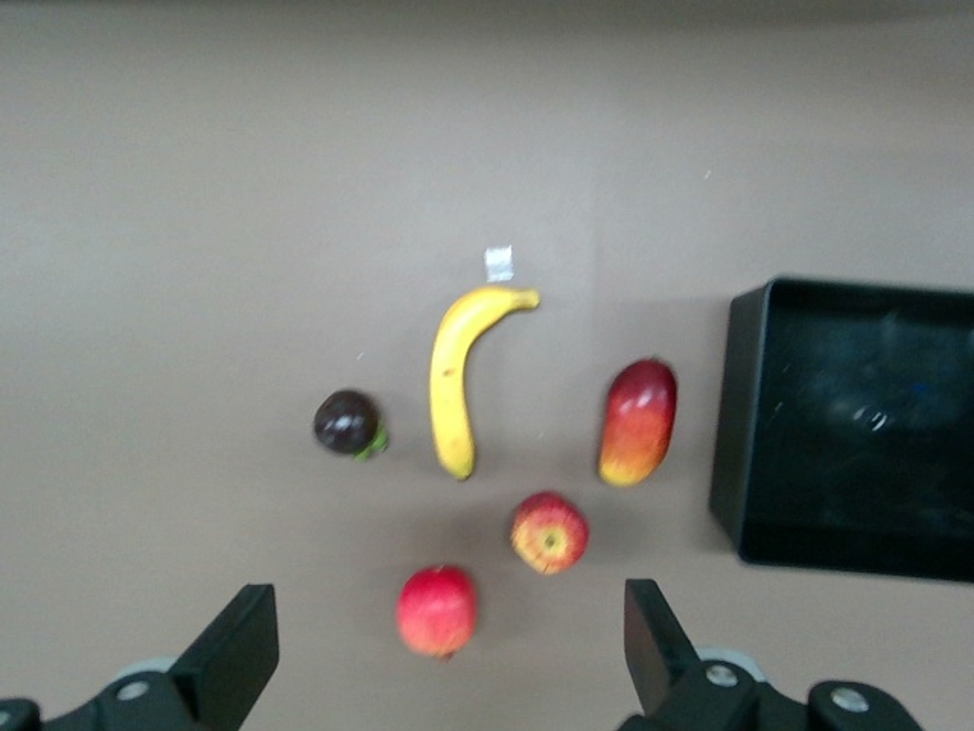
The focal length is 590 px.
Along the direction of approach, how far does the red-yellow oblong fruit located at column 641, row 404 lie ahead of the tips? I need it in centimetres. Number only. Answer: 36.3
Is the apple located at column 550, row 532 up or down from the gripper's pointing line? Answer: down
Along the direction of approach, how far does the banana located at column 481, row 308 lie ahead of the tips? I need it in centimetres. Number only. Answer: 39.1
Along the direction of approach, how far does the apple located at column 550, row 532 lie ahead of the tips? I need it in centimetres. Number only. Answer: 35.8
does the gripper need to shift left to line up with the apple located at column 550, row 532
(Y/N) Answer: N
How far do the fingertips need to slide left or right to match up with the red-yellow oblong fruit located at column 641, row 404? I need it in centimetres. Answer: right: 14.3
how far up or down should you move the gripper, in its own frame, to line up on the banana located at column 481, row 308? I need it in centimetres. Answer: up: 8.7
